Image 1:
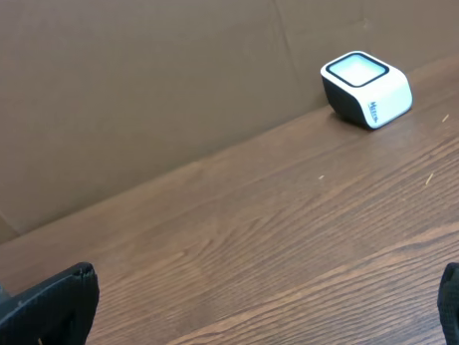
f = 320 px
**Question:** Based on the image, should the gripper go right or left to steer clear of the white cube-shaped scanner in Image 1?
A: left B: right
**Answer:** A

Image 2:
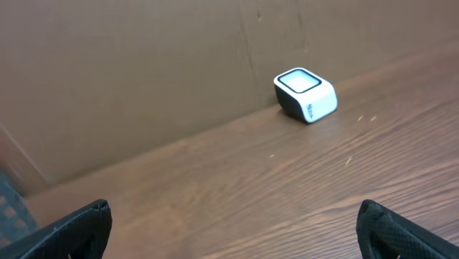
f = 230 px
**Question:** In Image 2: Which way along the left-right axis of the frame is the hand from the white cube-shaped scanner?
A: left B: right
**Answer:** A

